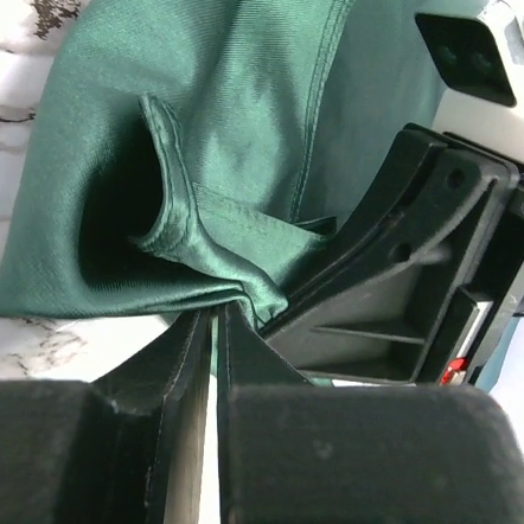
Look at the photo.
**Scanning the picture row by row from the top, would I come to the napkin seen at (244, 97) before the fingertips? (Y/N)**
Y

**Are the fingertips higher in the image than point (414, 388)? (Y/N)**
Y

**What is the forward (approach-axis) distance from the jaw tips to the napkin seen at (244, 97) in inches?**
2.4

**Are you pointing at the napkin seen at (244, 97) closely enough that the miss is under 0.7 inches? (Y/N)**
N

